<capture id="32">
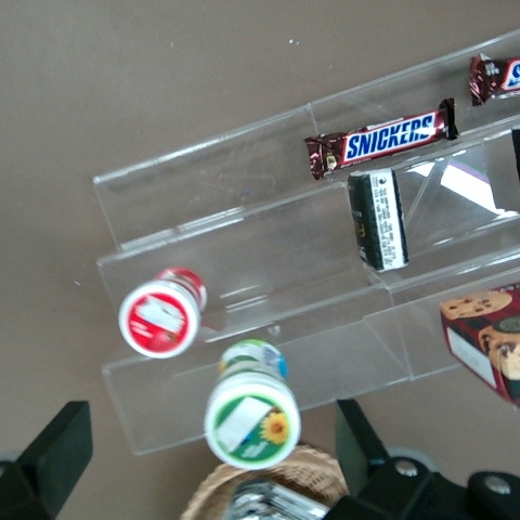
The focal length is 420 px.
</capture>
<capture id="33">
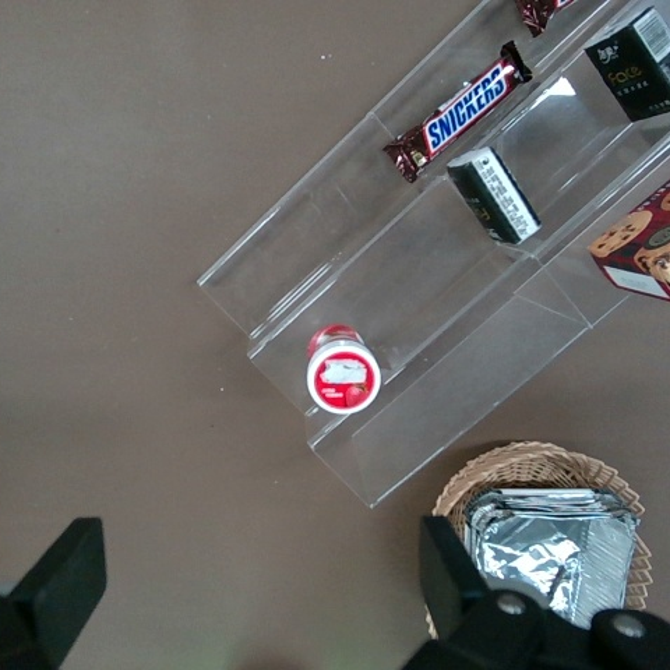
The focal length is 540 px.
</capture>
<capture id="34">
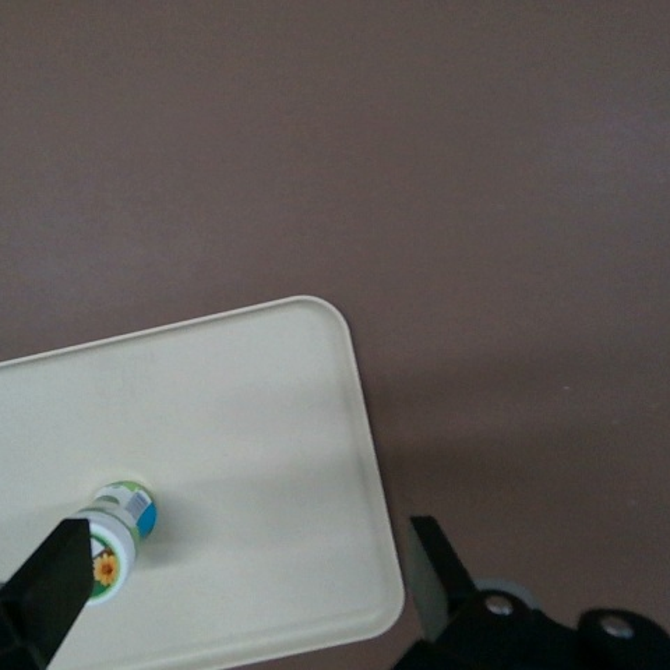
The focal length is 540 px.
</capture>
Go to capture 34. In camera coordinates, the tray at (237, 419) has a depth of 406 mm.
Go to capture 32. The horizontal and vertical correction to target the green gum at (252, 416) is 16 mm right and 47 mm down.
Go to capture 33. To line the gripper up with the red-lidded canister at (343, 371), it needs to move 42 mm right.
